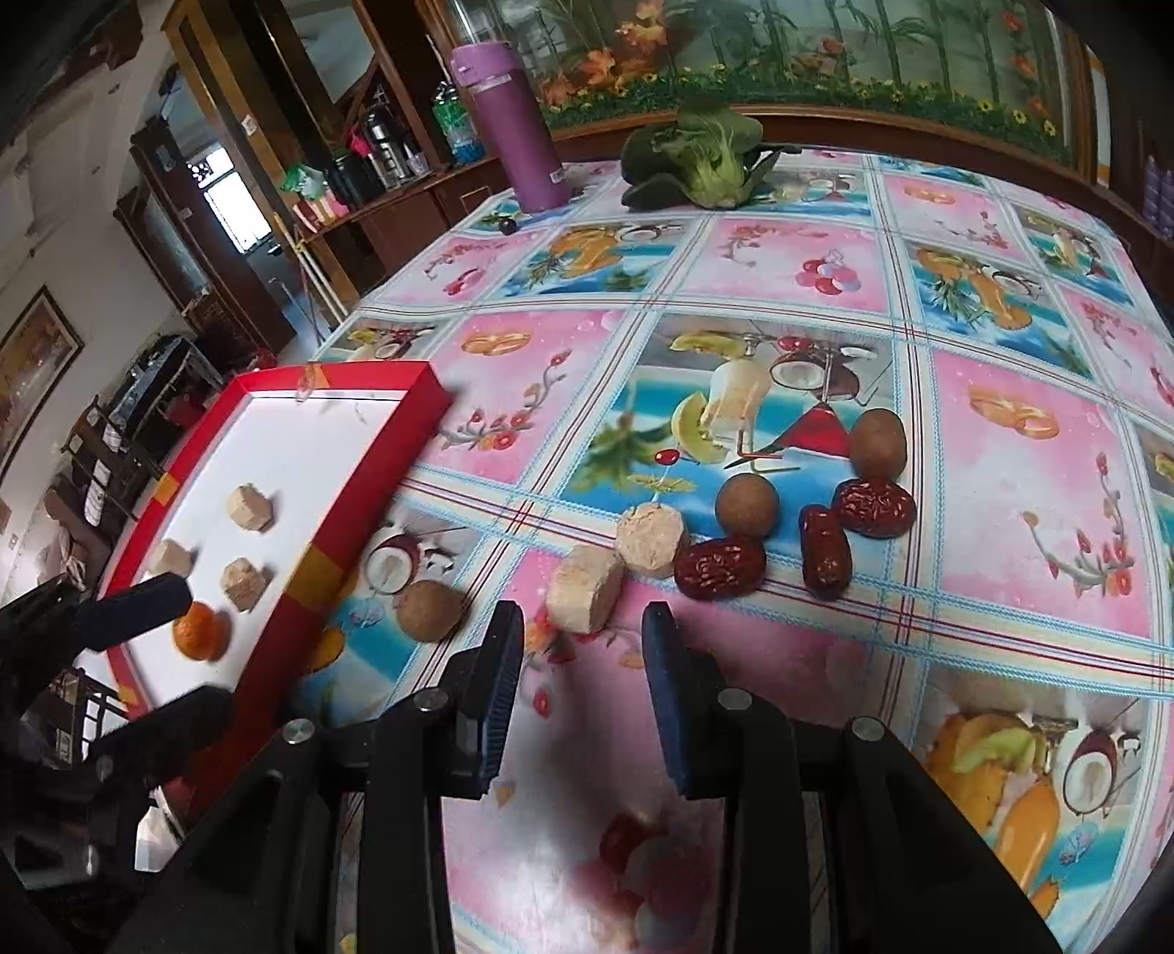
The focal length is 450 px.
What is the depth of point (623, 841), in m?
0.098
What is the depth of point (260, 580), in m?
0.188
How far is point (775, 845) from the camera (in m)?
0.044
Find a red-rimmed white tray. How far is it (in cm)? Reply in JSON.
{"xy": [332, 455], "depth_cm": 24.0}
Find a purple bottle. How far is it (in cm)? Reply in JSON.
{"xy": [511, 117], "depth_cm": 33.9}
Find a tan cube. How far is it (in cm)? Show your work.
Location: (585, 584)
Endpoints: (569, 631), (597, 548)
Span in pixels = √((597 - 569)² + (631 - 548)²) = 88 px
Actual span ≈ 2.6 cm
Distance = focal length · actual span / span in pixels = 450 · 2.6 / 88 = 13.3 cm
